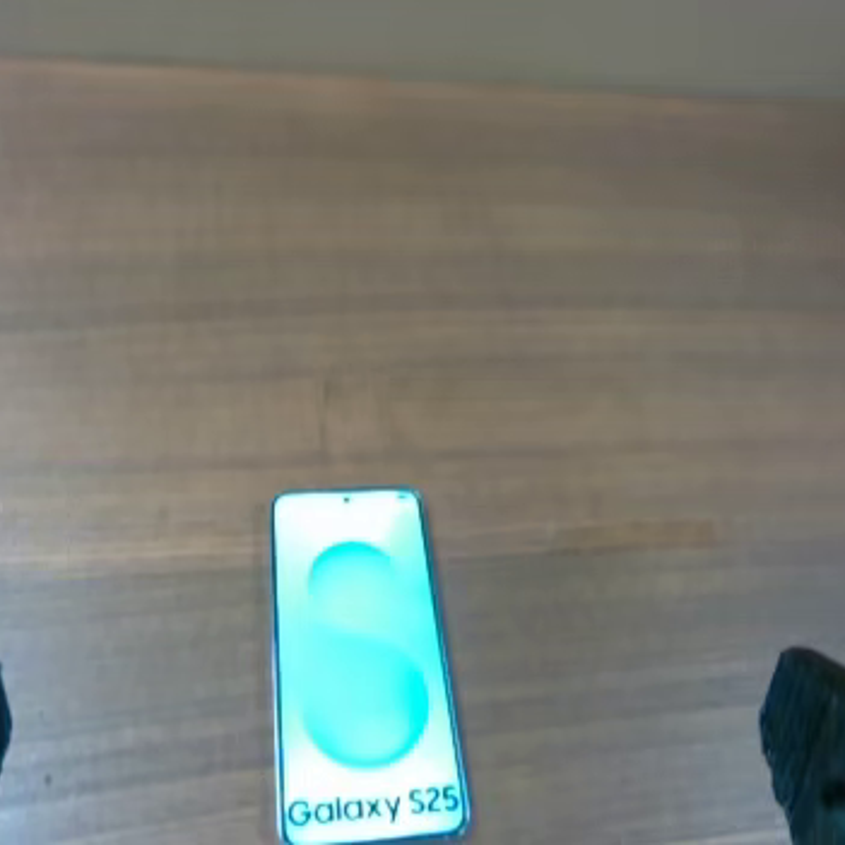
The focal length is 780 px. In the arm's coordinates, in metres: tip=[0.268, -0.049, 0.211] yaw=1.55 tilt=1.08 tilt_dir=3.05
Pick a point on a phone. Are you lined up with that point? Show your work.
Phone: at (371, 761)
Going straight down, the gripper lands: below the picture
Offset right in the picture ≈ 0.023 m
Offset up in the picture ≈ 0.036 m
Picture right, in the arm's axes = (cos(yaw), sin(yaw)) = (cos(1.55), sin(1.55)) = (0.021, 1.000)
Picture up, in the arm's axes = (-sin(yaw), cos(yaw)) = (-1.000, 0.021)
Move = offset right × picture right + offset up × picture up = 0.023 × (0.021, 1.000) + 0.036 × (-1.000, 0.021) = (-0.036, 0.024) m
Goal = tip + move = (0.268, -0.049) + (-0.036, 0.024) = (0.232, -0.025) m
Distance to move = √((-0.036)² + 0.024²) = 0.043 m
Lined up (within 0.02 m)? 0.043 ≥ 0.02, so no
